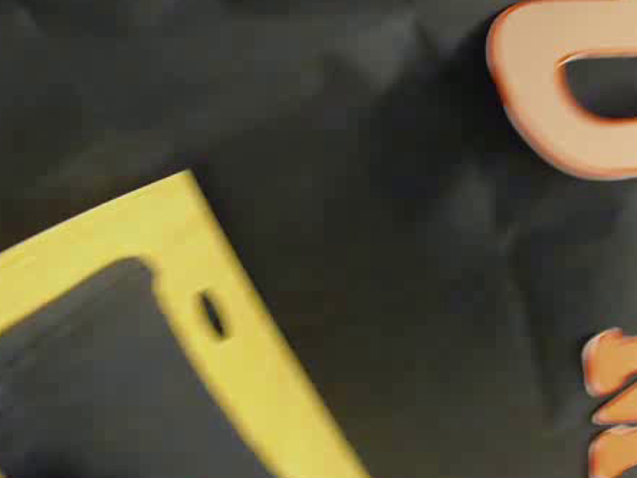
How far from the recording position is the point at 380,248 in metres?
0.467

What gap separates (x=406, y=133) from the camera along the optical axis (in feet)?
1.433

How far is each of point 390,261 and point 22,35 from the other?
0.536 meters

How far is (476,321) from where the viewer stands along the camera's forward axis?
47.0 centimetres

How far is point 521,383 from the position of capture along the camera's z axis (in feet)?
1.565

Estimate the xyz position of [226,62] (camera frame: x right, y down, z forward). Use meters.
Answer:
(-0.096, -0.212, 0.446)

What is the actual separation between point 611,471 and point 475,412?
0.849 ft

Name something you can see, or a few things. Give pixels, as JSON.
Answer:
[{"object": "jeans", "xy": [74, 389]}]

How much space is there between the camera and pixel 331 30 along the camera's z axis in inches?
16.63

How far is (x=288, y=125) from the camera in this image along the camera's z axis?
1.480 ft

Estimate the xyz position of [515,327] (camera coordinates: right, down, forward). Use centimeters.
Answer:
(21.7, 10.5, 46.3)

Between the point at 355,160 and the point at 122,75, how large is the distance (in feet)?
0.923

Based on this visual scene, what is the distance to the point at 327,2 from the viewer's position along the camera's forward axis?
0.415 meters

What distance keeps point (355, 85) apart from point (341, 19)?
0.083 meters

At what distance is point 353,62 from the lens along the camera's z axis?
42.8 centimetres
